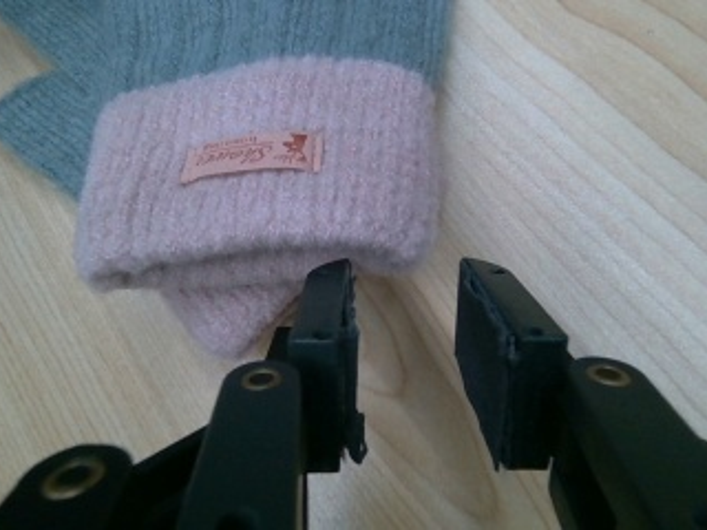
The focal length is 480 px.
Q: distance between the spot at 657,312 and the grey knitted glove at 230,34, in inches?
~5.6in

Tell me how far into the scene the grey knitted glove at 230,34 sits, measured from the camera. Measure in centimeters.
~14.3cm

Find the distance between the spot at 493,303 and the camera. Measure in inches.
~3.1in

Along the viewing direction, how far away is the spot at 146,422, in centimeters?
~13.3cm

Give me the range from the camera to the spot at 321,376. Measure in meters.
~0.072m

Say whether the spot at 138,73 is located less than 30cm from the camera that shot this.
yes

